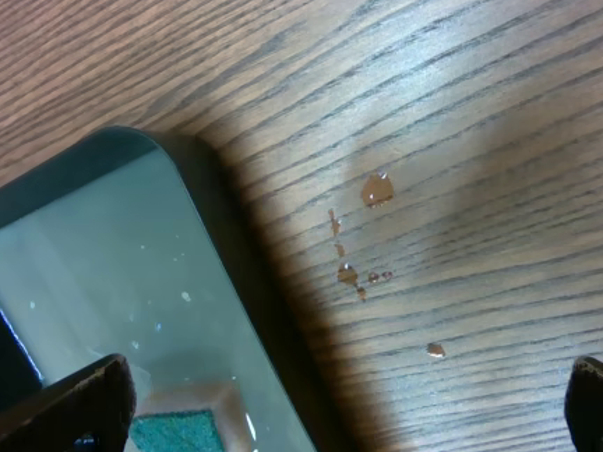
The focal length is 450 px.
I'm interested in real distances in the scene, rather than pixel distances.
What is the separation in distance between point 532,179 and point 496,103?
1.30 inches

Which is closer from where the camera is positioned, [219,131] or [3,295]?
[219,131]

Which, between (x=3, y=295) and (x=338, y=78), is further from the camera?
(x=3, y=295)

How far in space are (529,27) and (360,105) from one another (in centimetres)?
6.9

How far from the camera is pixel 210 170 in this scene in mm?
199

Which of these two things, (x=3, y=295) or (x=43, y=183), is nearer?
(x=43, y=183)

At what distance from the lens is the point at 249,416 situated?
0.808 ft

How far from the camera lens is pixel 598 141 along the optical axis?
0.158m

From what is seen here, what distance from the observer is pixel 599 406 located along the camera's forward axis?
7.9 cm

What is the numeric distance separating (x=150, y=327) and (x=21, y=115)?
0.126 metres

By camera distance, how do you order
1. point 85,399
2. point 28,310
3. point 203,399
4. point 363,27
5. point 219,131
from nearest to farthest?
point 85,399
point 363,27
point 219,131
point 203,399
point 28,310

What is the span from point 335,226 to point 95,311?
146 mm

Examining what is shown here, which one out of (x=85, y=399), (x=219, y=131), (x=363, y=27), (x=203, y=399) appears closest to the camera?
(x=85, y=399)

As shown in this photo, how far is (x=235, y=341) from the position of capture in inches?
9.25

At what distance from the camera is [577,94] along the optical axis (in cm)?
15.6

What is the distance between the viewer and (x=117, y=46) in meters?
0.213

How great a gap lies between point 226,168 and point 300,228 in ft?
0.144

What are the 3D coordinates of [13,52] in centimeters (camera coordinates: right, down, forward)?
(-13.9, -8.5, 23.2)

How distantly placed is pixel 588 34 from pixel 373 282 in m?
0.129

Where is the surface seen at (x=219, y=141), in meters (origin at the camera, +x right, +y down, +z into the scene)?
(-0.036, -0.038, 0.209)

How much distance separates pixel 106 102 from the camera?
223 mm

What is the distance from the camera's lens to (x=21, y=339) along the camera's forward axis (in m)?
0.283

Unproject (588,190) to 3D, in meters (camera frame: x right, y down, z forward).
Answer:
(0.111, -0.014, 0.164)
